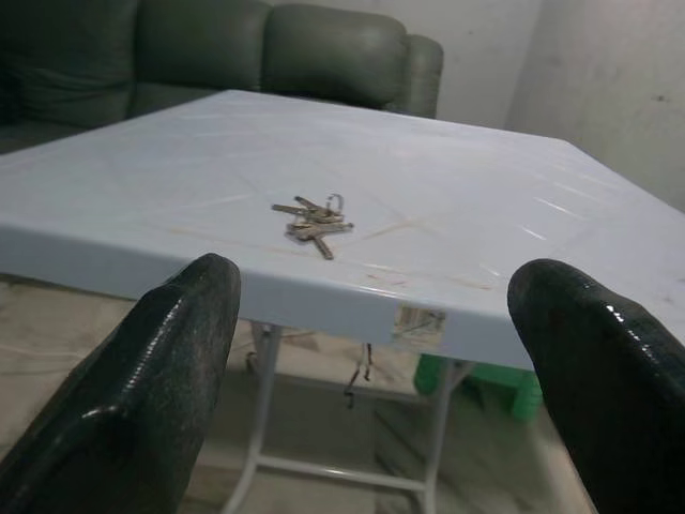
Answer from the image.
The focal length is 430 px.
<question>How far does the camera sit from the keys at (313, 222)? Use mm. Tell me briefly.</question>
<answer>That's 356 millimetres.</answer>
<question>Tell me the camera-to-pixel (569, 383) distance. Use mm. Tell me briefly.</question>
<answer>Close to 79 millimetres.</answer>
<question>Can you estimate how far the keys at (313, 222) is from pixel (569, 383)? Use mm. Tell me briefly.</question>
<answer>I'd say 289 millimetres.</answer>
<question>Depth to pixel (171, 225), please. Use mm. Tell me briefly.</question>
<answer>Estimated at 319 millimetres.</answer>
